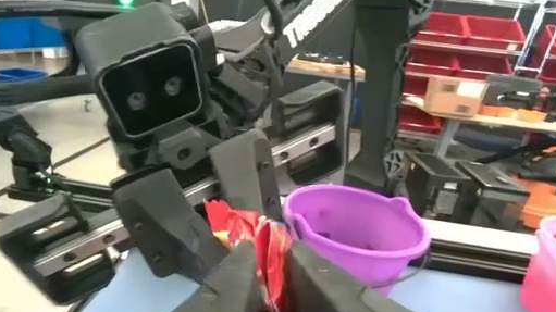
Q: State whether the orange-red candy wrapper at (239,225) appears left or right of the gripper.
A: Left
Q: how much further forward from the gripper tips to the orange-red candy wrapper at (239,225)
A: 1.2 centimetres
